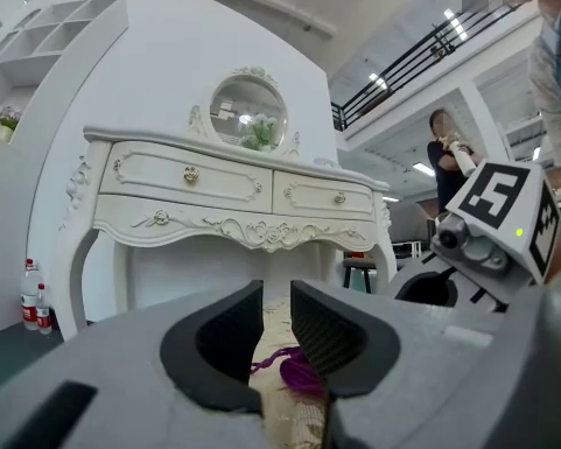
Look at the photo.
Input: Which sits further from the lens, pixel (314,204) or pixel (280,135)?
Output: pixel (280,135)
Input: For pixel (317,46) and pixel (124,105), which is farther from the camera?
Output: pixel (317,46)
Input: Which is closer to the camera if you compare pixel (325,54) and pixel (392,257)?
Output: pixel (392,257)
Input: Judging from the image, how far is pixel (314,204) from pixel (124,105)? Round it. Don't use digits.
Output: ninety-nine centimetres
Input: Is distance camera to pixel (300,36) smaller than 100 centimetres? Return a boolean.
Output: false
Input: Length of the straight line joining pixel (280,135) and pixel (392,257)? Round it. Don't use digits.
Output: eighty-three centimetres
Input: How far is pixel (325,54) away from pixel (317,46)? Round it. Don't use digits.
Output: thirty-eight centimetres
